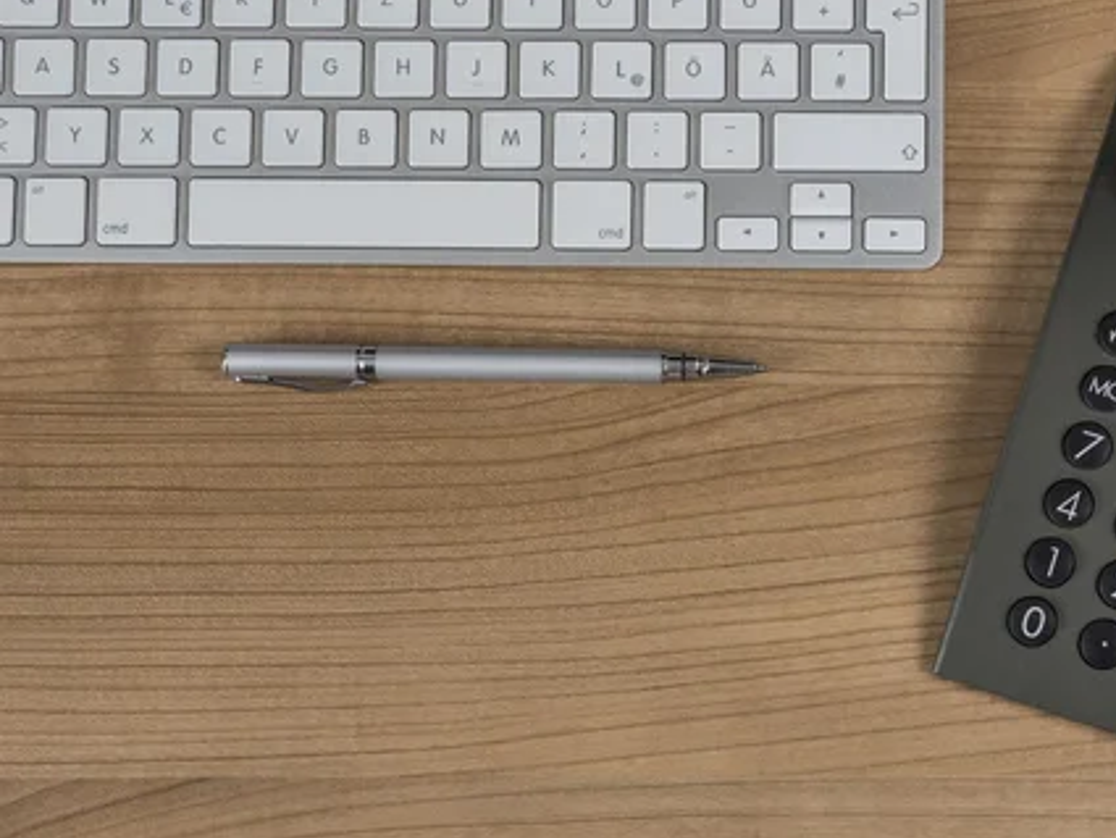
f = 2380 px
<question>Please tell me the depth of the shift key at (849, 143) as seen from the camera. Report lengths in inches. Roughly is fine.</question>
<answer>25</answer>
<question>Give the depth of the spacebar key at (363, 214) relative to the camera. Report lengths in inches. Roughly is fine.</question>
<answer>25</answer>
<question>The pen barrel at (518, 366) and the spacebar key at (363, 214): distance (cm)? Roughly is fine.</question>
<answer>6</answer>
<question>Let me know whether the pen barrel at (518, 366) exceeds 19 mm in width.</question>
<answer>No.</answer>
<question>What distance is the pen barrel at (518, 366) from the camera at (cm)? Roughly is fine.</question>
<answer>62</answer>
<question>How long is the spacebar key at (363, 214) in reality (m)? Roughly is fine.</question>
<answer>0.09</answer>
